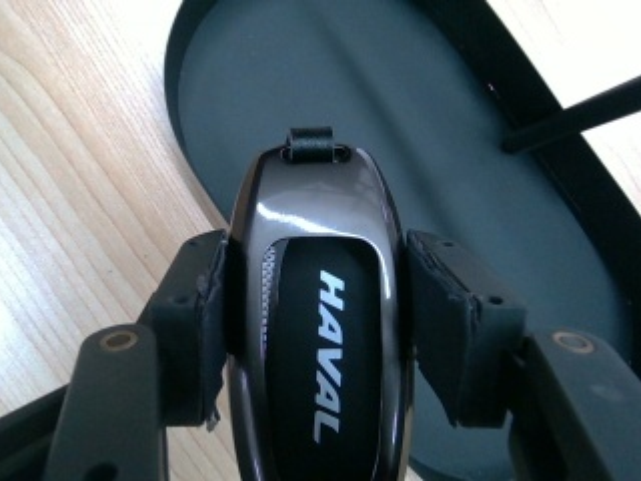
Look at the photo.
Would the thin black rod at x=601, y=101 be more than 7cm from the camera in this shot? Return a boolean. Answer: True
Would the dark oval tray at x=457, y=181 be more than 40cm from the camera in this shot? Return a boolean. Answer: False
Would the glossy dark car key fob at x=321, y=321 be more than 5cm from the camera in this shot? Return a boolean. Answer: True
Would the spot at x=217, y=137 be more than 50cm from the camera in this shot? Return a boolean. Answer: False
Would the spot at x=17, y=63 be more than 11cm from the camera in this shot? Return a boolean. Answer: True
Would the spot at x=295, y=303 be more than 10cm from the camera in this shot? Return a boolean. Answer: False
